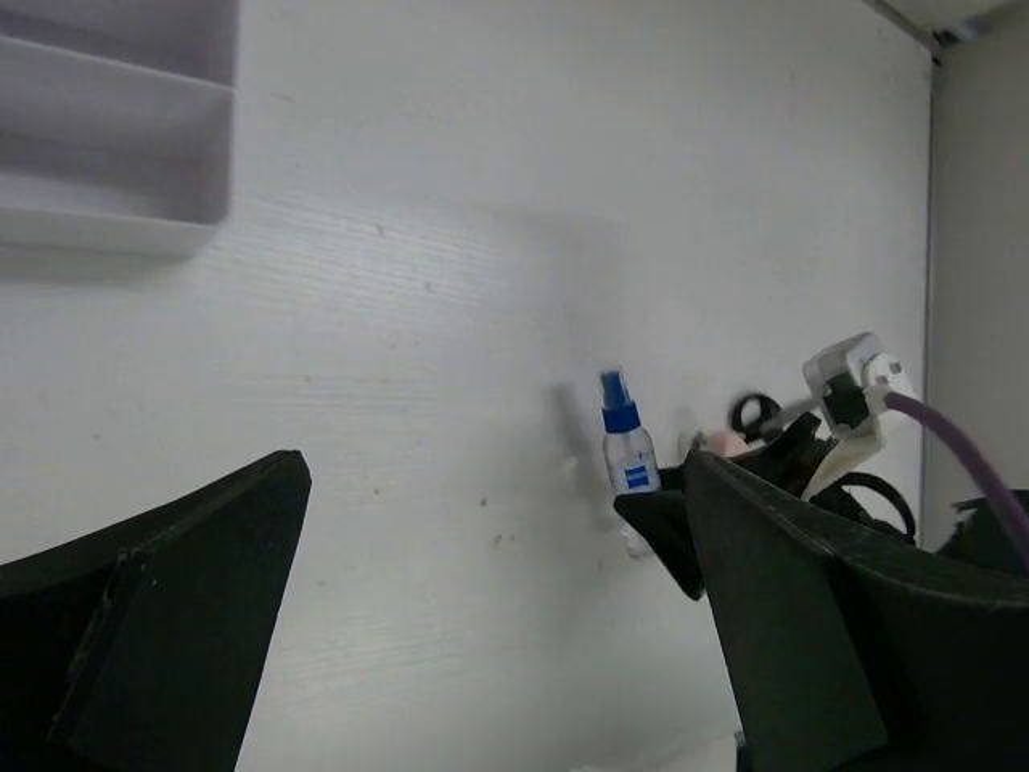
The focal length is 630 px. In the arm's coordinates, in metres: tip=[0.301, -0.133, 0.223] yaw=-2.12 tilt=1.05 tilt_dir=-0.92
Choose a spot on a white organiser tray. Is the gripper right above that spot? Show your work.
White organiser tray: at (116, 87)
Going straight down, the gripper lands at: (292, 443)
Offset right in the picture ≈ -0.080 m
Offset up in the picture ≈ 0.130 m
Picture right, in the arm's axes = (cos(yaw), sin(yaw)) = (cos(-2.12), sin(-2.12)) = (-0.522, -0.853)
Picture up, in the arm's axes = (-sin(yaw), cos(yaw)) = (0.853, -0.522)
Move = offset right · picture right + offset up · picture up = -0.080 · (-0.522, -0.853) + 0.130 · (0.853, -0.522) = (0.153, 0.000) m
Target = tip + move = (0.301, -0.133) + (0.153, 0.000) = (0.454, -0.133) m
Distance to move = √(0.153² + 0.000²) = 0.153 m
Lined up (within 0.02 m)? 0.153 ≥ 0.02, so no
